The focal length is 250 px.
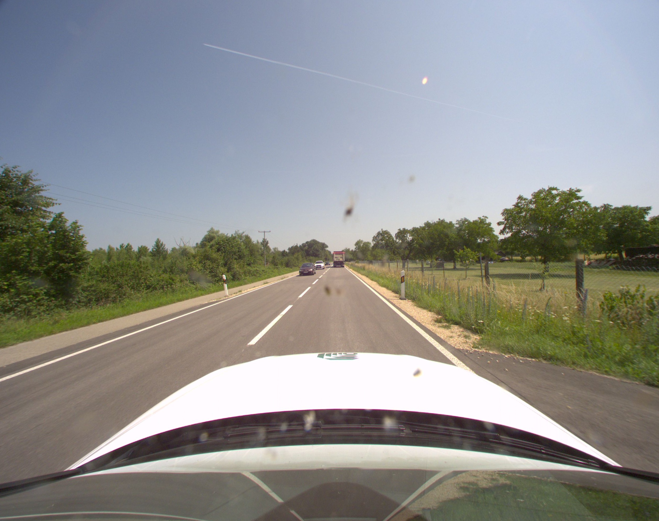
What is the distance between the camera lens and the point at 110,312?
370 inches

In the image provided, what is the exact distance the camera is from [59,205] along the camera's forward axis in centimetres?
1123

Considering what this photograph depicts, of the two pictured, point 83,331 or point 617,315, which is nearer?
point 617,315

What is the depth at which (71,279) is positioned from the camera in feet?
30.6

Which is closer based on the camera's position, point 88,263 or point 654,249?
point 88,263

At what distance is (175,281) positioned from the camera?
1485cm

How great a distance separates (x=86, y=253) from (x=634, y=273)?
39.2 m

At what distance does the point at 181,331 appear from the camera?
6.03m

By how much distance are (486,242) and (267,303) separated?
40.0 meters

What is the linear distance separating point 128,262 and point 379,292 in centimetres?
3328

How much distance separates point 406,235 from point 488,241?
41.0 ft

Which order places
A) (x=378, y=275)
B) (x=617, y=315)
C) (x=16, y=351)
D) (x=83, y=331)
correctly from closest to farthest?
(x=617, y=315), (x=16, y=351), (x=83, y=331), (x=378, y=275)

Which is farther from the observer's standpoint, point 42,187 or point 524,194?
point 524,194

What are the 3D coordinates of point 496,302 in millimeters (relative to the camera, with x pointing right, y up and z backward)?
(4238, -1110, -6422)

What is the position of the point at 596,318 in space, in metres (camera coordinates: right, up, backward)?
(4.88, -1.10, -4.59)

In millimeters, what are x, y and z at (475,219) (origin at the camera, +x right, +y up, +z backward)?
(23323, 6484, -40817)

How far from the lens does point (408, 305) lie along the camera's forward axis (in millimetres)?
8404

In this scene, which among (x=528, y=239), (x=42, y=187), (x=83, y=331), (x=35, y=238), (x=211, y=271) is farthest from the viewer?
(x=528, y=239)

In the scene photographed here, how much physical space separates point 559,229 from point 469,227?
17477 millimetres

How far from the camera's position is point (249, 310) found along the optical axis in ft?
26.5

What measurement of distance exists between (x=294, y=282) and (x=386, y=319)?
544 inches

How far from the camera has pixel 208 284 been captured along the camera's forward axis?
17707mm

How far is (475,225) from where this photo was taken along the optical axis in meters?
38.9
